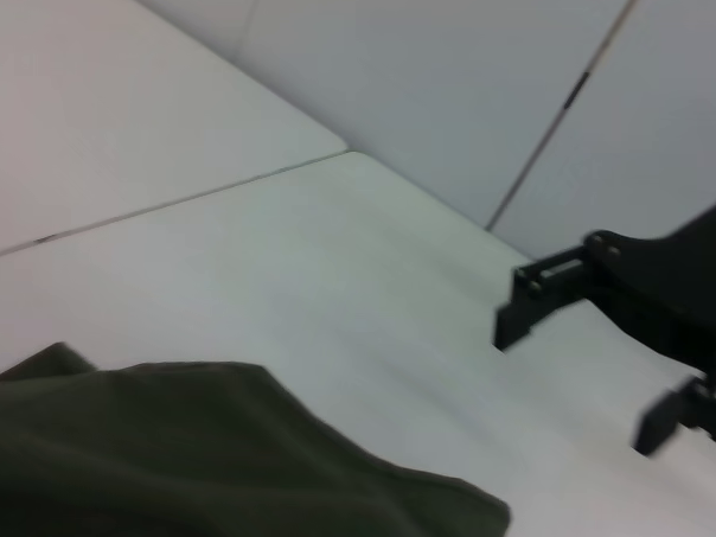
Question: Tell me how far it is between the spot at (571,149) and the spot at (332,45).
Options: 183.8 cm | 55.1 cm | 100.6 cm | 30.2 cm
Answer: 30.2 cm

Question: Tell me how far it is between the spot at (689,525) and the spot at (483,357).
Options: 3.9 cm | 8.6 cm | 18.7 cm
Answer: 18.7 cm

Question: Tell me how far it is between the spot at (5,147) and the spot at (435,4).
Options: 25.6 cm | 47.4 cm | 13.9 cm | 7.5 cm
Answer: 47.4 cm

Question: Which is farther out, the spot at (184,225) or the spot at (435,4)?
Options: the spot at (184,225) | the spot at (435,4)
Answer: the spot at (435,4)

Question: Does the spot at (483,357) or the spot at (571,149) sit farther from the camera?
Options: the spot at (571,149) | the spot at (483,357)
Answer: the spot at (571,149)

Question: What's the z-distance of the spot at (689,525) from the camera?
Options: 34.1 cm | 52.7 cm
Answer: 52.7 cm

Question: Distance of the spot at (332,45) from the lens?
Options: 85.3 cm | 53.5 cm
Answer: 85.3 cm

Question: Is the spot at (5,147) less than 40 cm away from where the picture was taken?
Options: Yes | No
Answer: No

